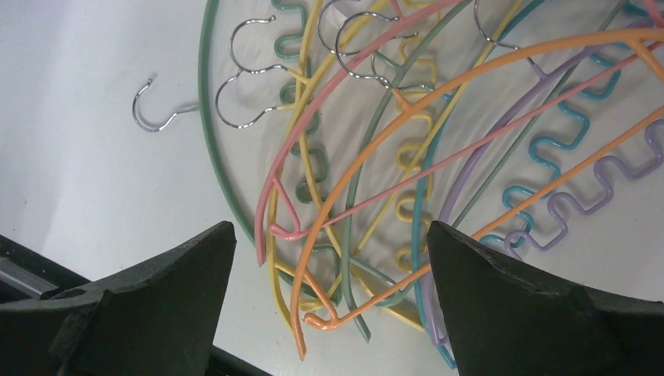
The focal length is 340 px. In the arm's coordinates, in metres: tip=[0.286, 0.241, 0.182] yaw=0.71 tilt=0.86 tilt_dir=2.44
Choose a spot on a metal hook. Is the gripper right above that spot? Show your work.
Metal hook: at (148, 127)
Where the gripper would land: (365, 197)
Error right in the picture ≈ -0.233 m
Error up in the picture ≈ 0.074 m
Picture right, in the arm's axes = (cos(yaw), sin(yaw)) = (cos(0.71), sin(0.71)) = (0.758, 0.652)
Picture up, in the arm's axes = (-sin(yaw), cos(yaw)) = (-0.652, 0.758)
Move = error right × picture right + error up × picture up = -0.233 × (0.758, 0.652) + 0.074 × (-0.652, 0.758) = (-0.225, -0.096) m
Target = tip + move = (0.286, 0.241) + (-0.225, -0.096) = (0.061, 0.145) m
Length of the move = √((-0.225)² + (-0.096)²) = 0.245 m
Lined up (within 0.02 m)? 0.245 ≥ 0.02, so no
